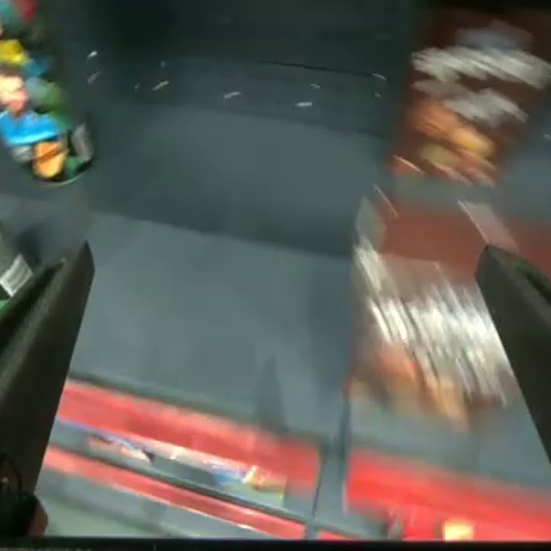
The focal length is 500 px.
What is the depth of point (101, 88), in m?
0.507
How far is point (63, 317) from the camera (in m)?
0.105
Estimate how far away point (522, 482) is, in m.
0.313
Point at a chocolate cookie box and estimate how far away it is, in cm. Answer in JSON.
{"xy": [481, 74], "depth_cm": 35.5}
